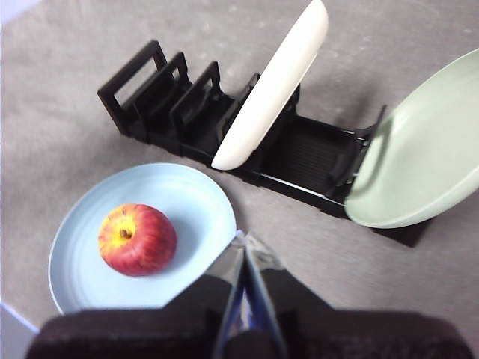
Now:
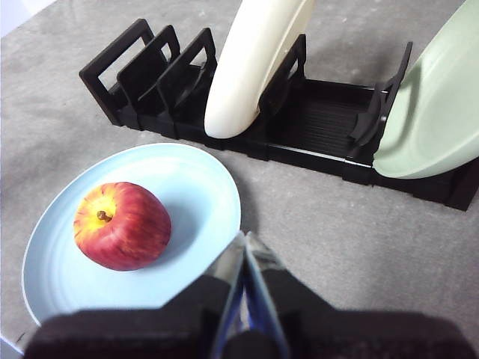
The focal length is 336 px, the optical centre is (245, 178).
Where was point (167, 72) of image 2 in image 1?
[179, 102]
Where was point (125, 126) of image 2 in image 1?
[133, 138]
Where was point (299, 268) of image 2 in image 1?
hidden
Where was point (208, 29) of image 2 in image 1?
[216, 62]
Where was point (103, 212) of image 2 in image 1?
[125, 231]
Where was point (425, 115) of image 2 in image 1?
[391, 164]
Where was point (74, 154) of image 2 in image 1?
[86, 160]
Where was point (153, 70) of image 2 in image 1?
[162, 91]
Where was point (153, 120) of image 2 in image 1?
[161, 139]
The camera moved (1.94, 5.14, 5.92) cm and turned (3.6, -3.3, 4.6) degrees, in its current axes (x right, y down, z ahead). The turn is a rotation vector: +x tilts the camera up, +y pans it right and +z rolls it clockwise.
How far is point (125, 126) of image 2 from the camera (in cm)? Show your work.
In image 1: (133, 138)
Lens distortion: small
Without the rotation = (133, 138) rotated by (-3.6, 3.3, -4.6) degrees = (153, 168)
Shift in y = 168 − 126 = 42 px
Pixels from centre = 168 − 178 = -10 px
Depth = (focal length × move down − pixels from centre × move ahead) ÷ shift = (336 × 5.14 − (-10) × 5.92) ÷ 42 = (1727.04 − (-59.2)) ÷ 42 = 1786.24 ÷ 42 = 42.5 cm
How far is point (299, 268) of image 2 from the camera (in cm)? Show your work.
In image 1: hidden, so can't triangulate
Depth ≈ 27.1 cm
